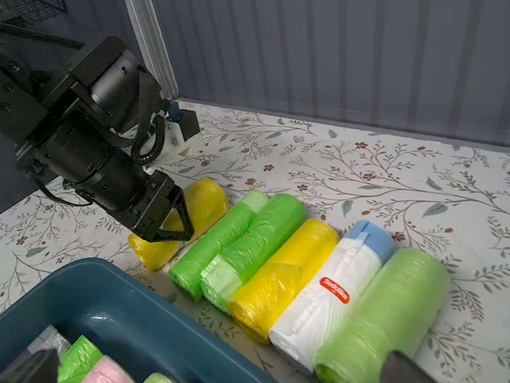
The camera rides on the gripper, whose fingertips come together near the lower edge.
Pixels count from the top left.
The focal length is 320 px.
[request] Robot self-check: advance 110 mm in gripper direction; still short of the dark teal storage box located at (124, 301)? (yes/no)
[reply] Yes
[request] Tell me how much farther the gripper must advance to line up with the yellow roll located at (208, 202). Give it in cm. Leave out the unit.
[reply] 30.8
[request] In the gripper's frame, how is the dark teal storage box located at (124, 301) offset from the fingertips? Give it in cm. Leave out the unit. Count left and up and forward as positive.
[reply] (10.0, -15.6, 18.1)
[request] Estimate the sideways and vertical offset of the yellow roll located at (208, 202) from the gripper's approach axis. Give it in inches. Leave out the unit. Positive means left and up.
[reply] (0.9, -4.8)
